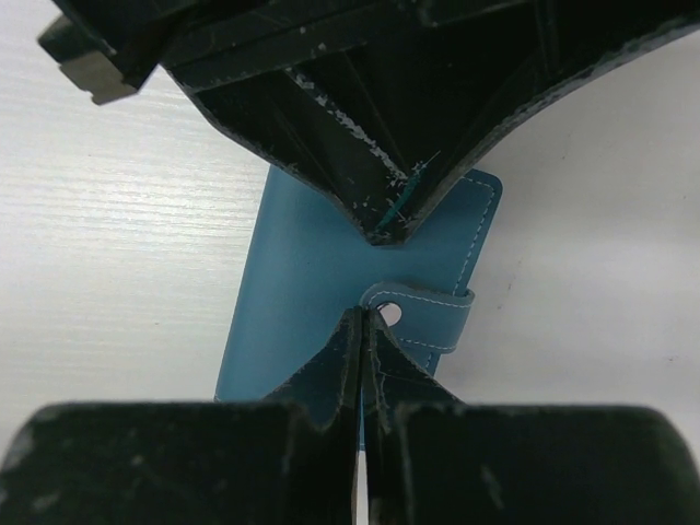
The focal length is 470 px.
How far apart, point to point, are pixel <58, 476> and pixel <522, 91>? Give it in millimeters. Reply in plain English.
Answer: The distance from pixel <58, 476> to pixel <522, 91> is 78 mm.
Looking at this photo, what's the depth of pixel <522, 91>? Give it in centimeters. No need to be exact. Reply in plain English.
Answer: From the viewpoint of this photo, pixel <522, 91> is 8 cm away.
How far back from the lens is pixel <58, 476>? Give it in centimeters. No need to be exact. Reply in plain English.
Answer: In camera coordinates, pixel <58, 476> has a depth of 3 cm.
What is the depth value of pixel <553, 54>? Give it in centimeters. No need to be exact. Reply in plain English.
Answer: From the viewpoint of this photo, pixel <553, 54> is 7 cm away.
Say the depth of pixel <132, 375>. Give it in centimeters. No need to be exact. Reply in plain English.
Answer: Looking through the camera, pixel <132, 375> is about 19 cm away.
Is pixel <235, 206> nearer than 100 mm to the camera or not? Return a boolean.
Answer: false
